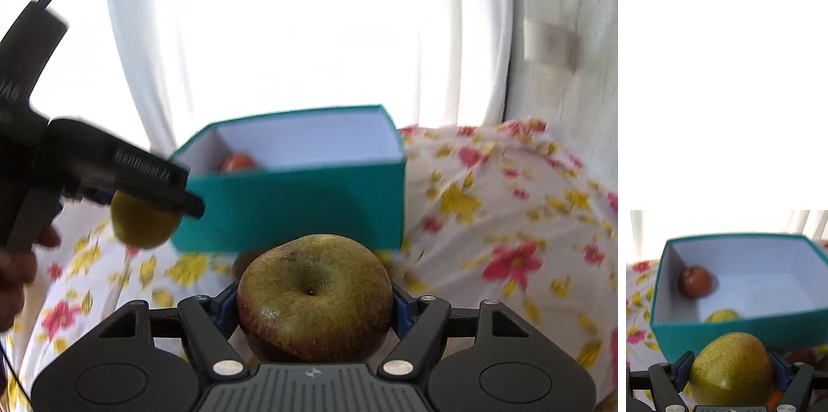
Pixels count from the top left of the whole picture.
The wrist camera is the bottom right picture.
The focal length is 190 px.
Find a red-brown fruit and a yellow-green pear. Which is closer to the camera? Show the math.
Red-brown fruit: at (694, 280), depth ≈ 34.6 cm
Yellow-green pear: at (732, 369), depth ≈ 10.1 cm
Compare the depths: 10.1 < 34.6
Answer: yellow-green pear
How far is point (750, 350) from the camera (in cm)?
11.2
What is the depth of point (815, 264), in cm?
33.8
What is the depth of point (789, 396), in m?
0.069
